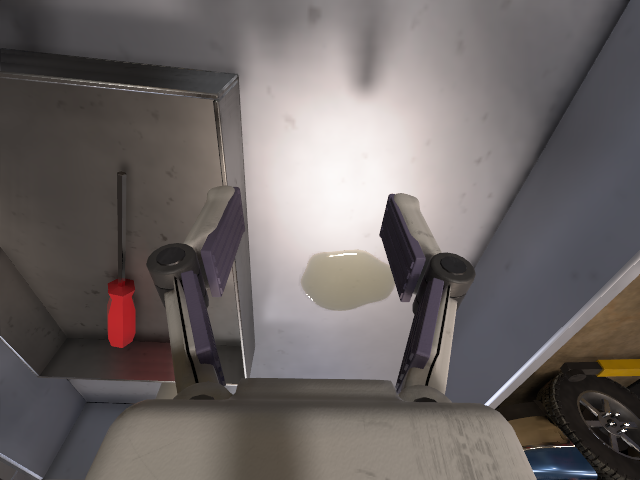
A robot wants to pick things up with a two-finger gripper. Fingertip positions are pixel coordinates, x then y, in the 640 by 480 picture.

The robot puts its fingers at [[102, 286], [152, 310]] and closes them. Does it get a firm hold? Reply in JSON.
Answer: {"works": true}

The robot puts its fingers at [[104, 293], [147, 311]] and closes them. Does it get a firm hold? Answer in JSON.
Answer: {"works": true}

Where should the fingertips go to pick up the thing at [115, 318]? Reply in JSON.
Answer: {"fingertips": [[109, 267], [141, 274]]}

